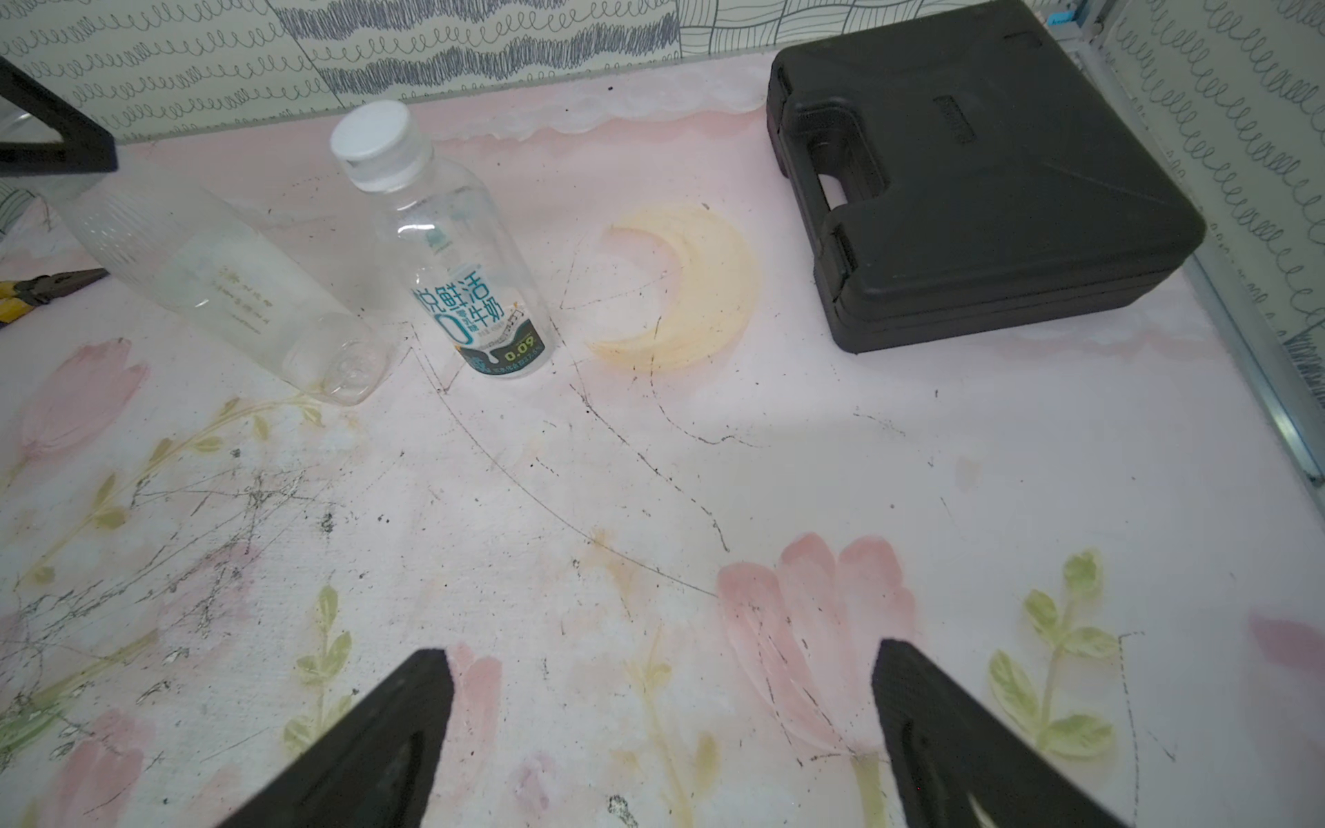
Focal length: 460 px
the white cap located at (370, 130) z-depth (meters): 0.214
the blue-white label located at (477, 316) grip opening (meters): 0.046
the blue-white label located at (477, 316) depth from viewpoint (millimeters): 275
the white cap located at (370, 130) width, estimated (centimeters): 3.8
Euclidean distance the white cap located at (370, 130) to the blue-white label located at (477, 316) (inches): 3.8
